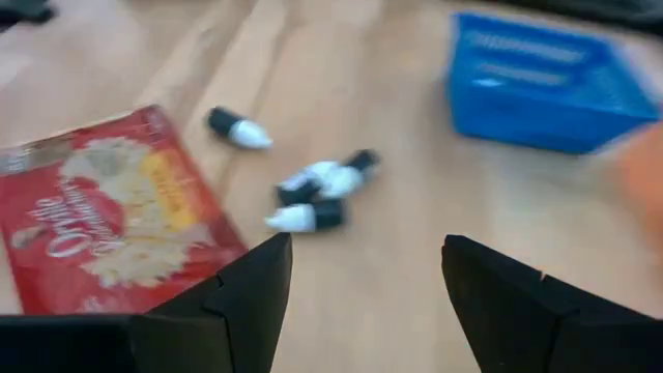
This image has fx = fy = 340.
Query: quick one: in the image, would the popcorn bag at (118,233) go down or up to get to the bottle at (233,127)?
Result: Up.
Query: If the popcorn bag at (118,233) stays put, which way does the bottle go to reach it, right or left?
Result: Left.
